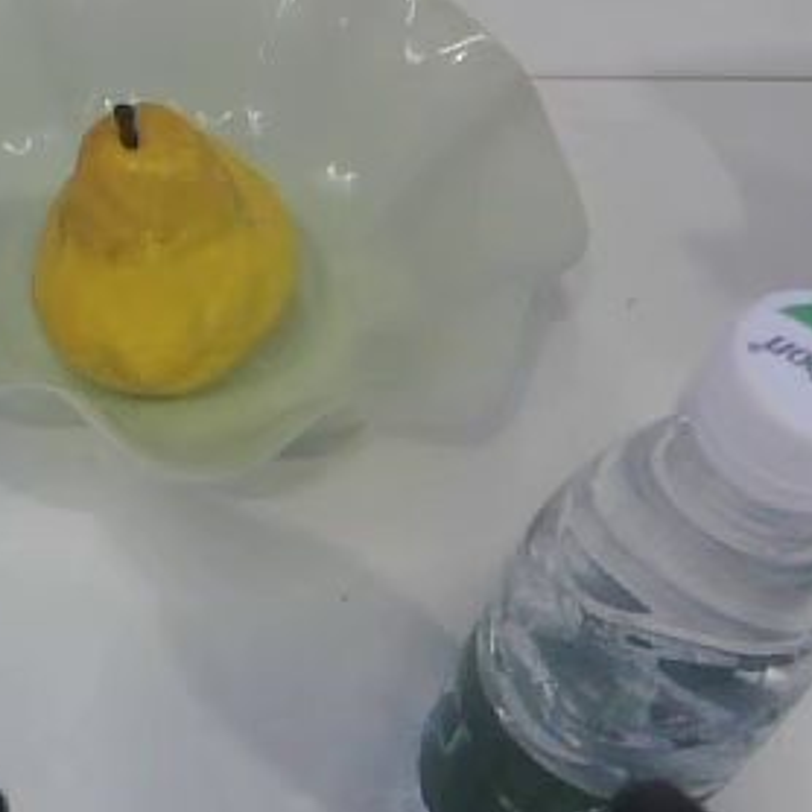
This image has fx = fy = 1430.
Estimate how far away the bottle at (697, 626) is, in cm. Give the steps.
True size ≈ 5.6 cm
Edge pixels: (529, 534), (808, 687)
Size in the image = √((808 − 529)² + (687 − 534)²) = 318 px
Distance = focal length × true size / size in the image = 1430 × 5.6 / 318 = 25.2 cm
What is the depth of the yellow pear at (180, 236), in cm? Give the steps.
True size ≈ 6.9 cm
Edge pixels: (111, 386), (223, 144)
Size in the image = √((223 − 111)² + (386 − 144)²) = 267 px
Distance = focal length × true size / size in the image = 1430 × 6.9 / 267 = 37.0 cm
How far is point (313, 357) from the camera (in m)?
0.424
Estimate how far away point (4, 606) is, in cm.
36.9
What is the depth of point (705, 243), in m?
0.482
